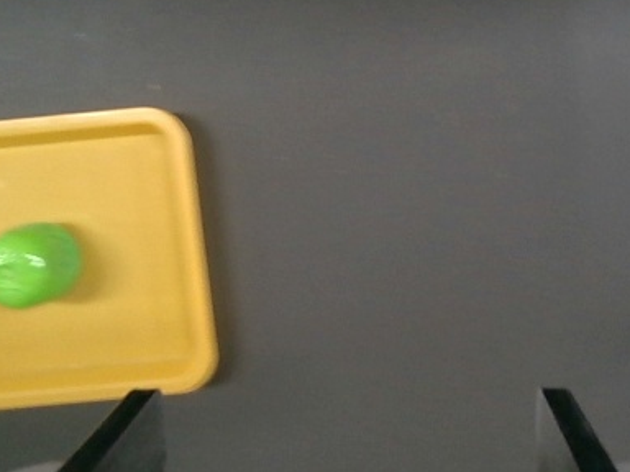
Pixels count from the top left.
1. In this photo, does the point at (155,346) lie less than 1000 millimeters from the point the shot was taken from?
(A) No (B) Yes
B
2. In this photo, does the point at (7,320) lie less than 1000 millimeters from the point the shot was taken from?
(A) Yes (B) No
A
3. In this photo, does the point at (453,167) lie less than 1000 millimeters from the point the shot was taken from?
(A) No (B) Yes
B
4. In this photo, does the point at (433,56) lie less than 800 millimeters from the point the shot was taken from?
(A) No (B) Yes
B
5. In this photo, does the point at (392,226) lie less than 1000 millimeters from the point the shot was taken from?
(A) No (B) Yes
B
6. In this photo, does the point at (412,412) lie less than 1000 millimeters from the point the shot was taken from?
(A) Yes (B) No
A
